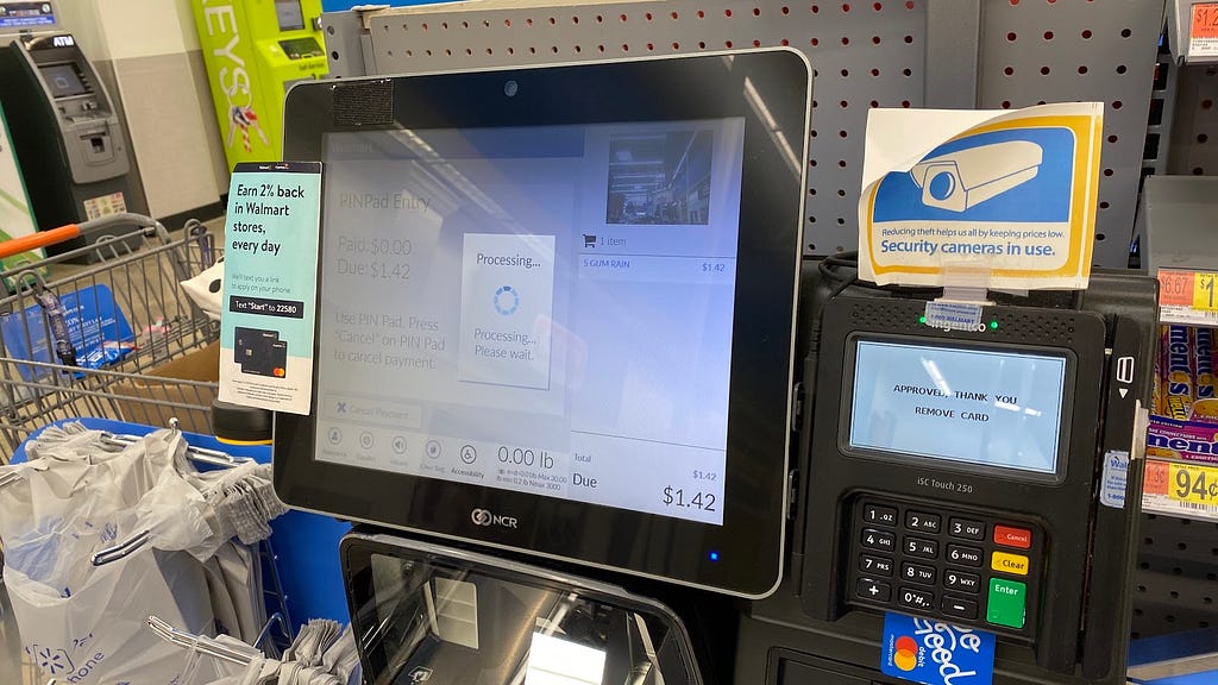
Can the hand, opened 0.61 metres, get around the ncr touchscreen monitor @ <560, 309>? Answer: Yes.
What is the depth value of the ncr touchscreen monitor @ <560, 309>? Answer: Maybe 0.580 metres.
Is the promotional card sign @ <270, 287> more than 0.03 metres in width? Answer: Yes.
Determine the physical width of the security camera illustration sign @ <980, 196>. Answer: I'd put it at 0.112 metres.
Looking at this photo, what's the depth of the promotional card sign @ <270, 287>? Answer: Looks like 0.668 metres.
